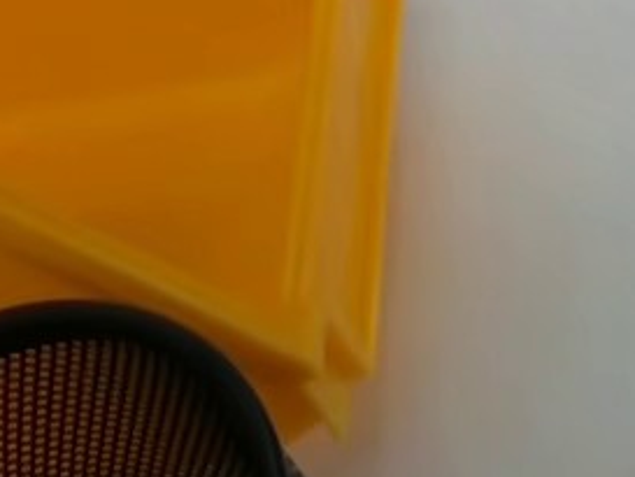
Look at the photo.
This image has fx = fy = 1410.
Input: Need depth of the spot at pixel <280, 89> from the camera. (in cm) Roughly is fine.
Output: Maybe 36cm.
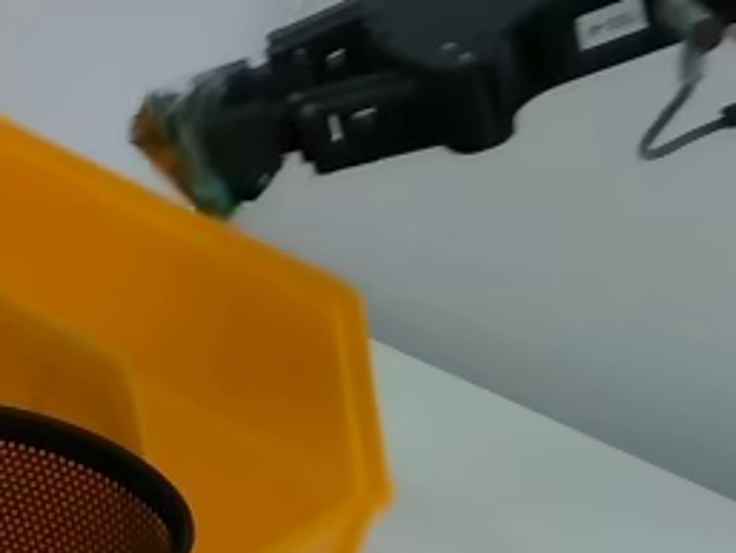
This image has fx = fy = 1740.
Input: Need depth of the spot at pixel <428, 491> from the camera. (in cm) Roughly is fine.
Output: Maybe 73cm.
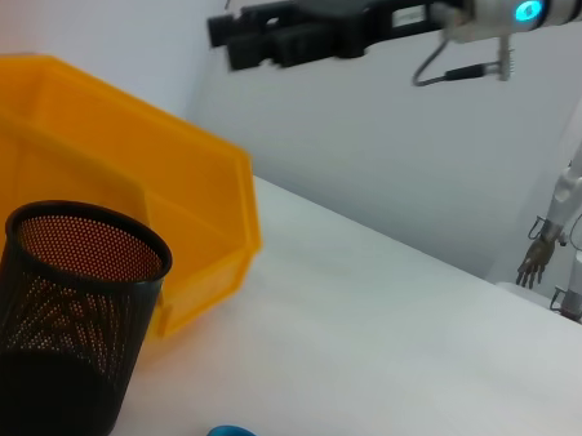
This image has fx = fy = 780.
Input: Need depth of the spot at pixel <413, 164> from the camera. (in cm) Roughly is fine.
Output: Maybe 87cm.
